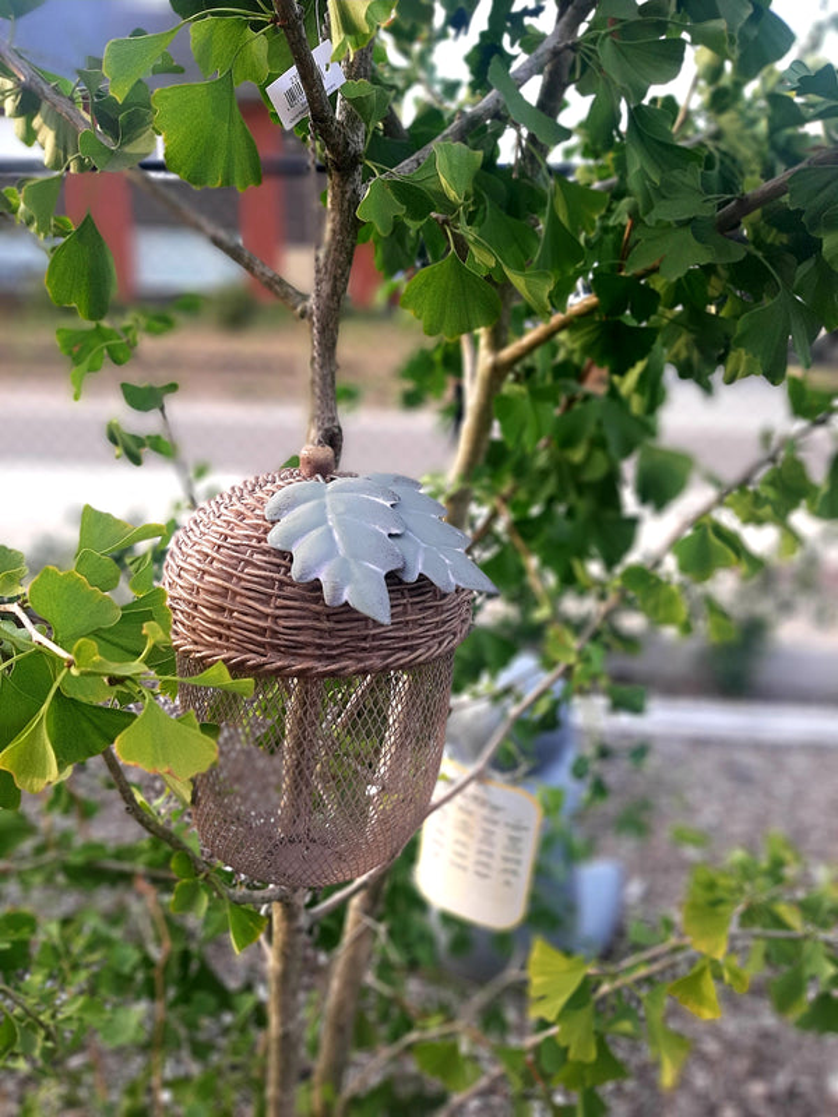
- Compute the depth of the metal leaf ornament seen at <369, 541> in camera coordinates. Measure in millimetres.
- Approximately 819 mm
- Out of the paper tag with text seen at <481, 852> and the acorn-shaped bird feeder seen at <319, 666>, which one is the farther away?
- The paper tag with text
- How far apart, point to point, are the metal leaf ornament seen at <369, 541> and the wicker cap seen at <289, 612>? Measure in millimetres.
- Approximately 57 mm
- What is the depth value of the spot at <800, 182>? Measure in millimetres.
- Approximately 856 mm
- Figure out whether the spot at <71, 101> or the spot at <55, 627> is nearer the camera.
- The spot at <55, 627>
- Is distance camera to the wicker cap seen at <289, 612> smaller than 380 mm?
- No
- I'd like the distance from the camera to the spot at <626, 43>. Measure in millimetres.
- Approximately 864 mm
